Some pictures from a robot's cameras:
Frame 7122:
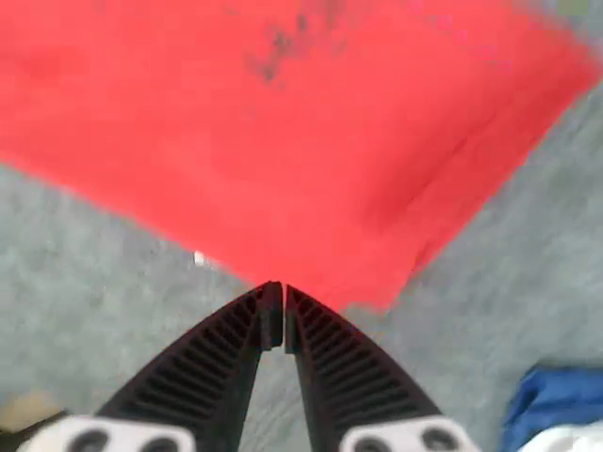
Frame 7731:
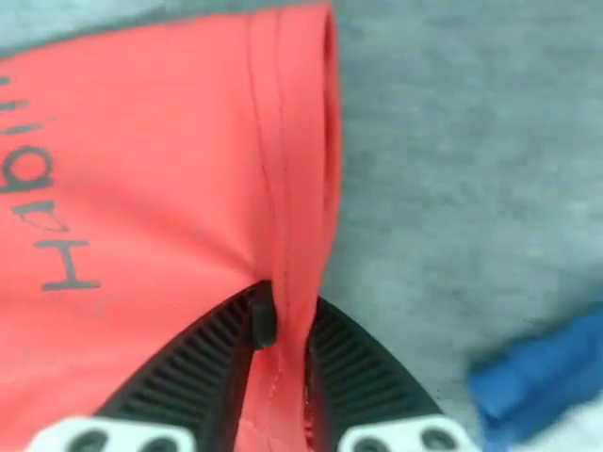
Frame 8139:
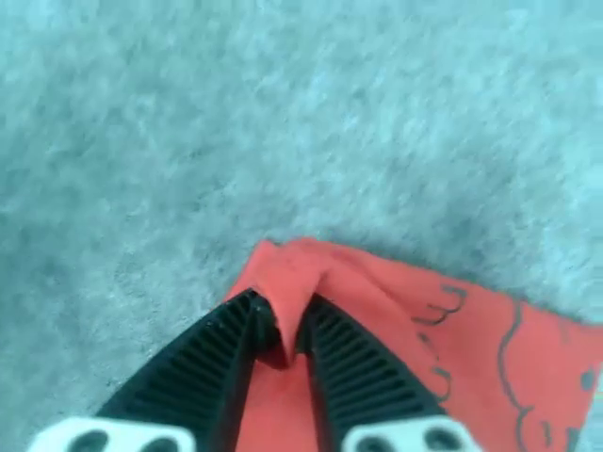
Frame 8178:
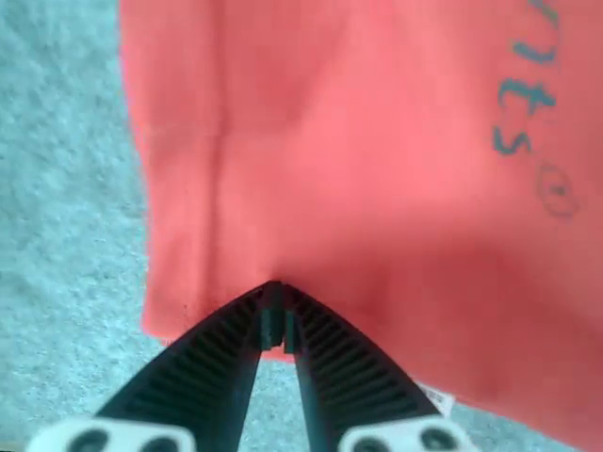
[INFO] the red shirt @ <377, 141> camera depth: 11.6 centimetres
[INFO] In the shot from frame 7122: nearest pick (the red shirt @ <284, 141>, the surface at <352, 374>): the surface at <352, 374>
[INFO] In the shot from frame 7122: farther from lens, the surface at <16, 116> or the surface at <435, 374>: the surface at <435, 374>
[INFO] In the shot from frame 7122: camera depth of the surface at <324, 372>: 9.3 centimetres
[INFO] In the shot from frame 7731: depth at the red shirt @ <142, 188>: 13.8 centimetres
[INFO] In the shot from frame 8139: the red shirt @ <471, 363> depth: 15.0 centimetres
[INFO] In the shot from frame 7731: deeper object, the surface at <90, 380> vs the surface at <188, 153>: the surface at <90, 380>
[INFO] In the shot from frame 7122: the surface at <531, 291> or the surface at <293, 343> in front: the surface at <293, 343>
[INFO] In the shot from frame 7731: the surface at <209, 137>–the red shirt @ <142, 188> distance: 2.8 centimetres
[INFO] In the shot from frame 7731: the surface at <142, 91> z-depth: 13.2 centimetres
